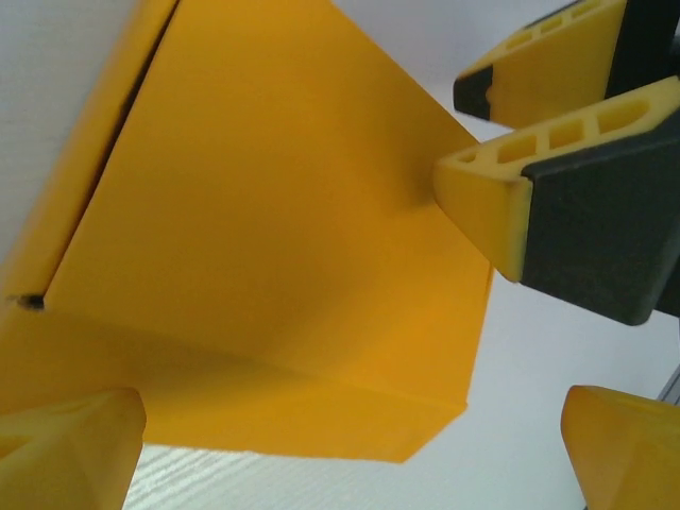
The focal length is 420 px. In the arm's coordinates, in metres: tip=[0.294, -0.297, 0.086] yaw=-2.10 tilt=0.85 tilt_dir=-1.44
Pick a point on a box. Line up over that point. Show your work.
Box: at (265, 234)
Spot straight below the gripper: (280, 383)
Error right in the image ≈ -0.005 m
Error up in the image ≈ 0.041 m
Image right, in the arm's axes = (cos(yaw), sin(yaw)) = (cos(-2.10), sin(-2.10)) = (-0.505, -0.863)
Image up, in the arm's axes = (-sin(yaw), cos(yaw)) = (0.863, -0.505)
Move = error right × image right + error up × image up = -0.005 × (-0.505, -0.863) + 0.041 × (0.863, -0.505) = (0.038, -0.016) m
New position = tip + move = (0.294, -0.297) + (0.038, -0.016) = (0.332, -0.313) m
Length of the move = √(0.038² + (-0.016)²) = 0.041 m
Lined up already (within 0.02 m)? 0.041 ≥ 0.02, so no
